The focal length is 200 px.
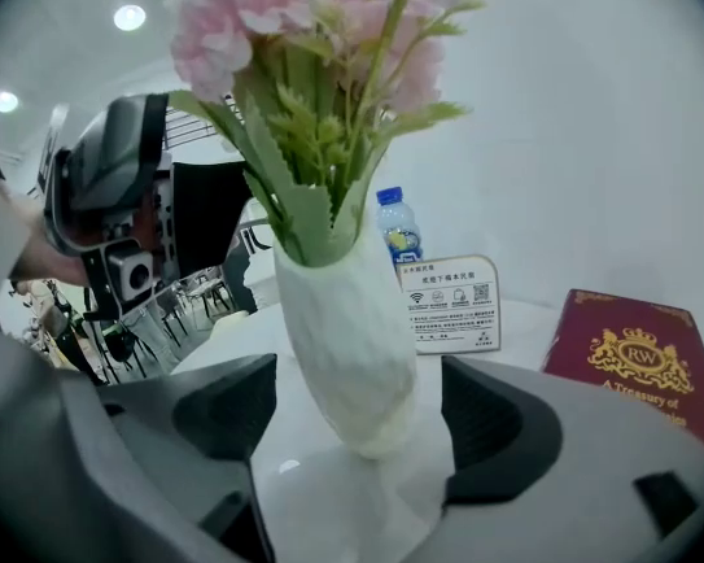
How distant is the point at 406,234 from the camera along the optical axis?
0.275 meters

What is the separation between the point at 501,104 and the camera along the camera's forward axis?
164 mm

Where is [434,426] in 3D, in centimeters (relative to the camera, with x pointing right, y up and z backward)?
(7.8, -14.0, -15.9)

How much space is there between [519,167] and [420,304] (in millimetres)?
237

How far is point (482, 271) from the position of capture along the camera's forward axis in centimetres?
20.5

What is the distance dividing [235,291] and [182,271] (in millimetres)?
1897

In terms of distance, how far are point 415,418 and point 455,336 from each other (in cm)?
10.7

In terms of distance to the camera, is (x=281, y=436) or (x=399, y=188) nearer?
(x=281, y=436)

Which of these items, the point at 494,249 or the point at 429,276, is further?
the point at 494,249

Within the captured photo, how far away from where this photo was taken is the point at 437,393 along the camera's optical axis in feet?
0.629

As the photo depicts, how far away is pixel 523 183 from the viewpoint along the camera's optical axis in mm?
197

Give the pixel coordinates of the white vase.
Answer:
[348,323]

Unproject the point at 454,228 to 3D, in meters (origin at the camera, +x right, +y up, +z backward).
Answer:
(0.196, 0.097, -0.337)

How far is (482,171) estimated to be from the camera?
242mm

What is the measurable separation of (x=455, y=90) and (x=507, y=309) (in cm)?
36.4

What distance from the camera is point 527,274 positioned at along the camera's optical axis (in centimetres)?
24.3

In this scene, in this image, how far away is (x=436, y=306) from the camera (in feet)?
0.754

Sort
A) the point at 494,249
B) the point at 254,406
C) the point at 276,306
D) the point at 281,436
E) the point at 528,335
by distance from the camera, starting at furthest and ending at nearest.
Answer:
the point at 276,306 → the point at 494,249 → the point at 528,335 → the point at 281,436 → the point at 254,406
